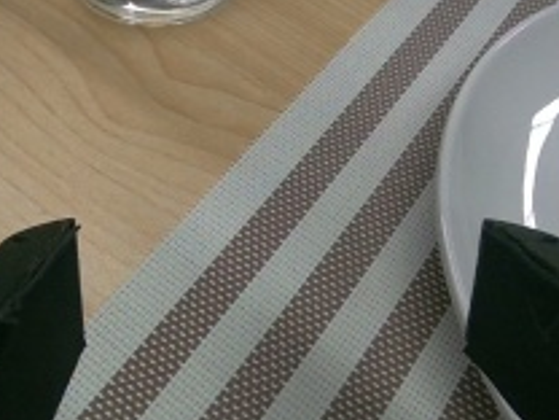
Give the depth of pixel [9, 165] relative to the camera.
0.16 m
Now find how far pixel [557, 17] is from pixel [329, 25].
0.07 m
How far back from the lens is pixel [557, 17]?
0.19 m
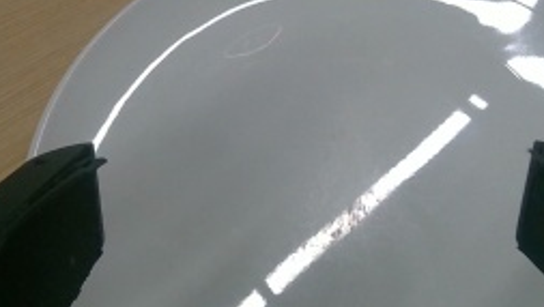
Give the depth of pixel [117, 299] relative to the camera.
0.13 m
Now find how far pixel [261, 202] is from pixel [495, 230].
0.07 m
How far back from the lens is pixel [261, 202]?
0.15 m
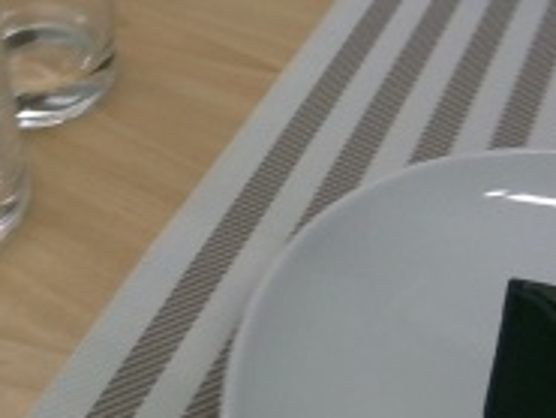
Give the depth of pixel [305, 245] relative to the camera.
0.19 m
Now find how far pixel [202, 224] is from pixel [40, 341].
0.07 m
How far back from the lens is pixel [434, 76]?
0.28 m
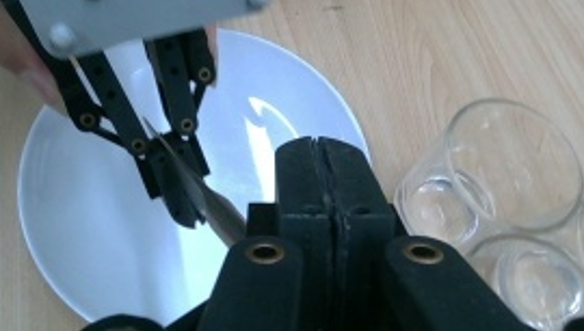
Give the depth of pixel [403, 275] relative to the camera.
0.07 m
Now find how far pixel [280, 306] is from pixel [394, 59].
0.32 m
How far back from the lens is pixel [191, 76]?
0.19 m
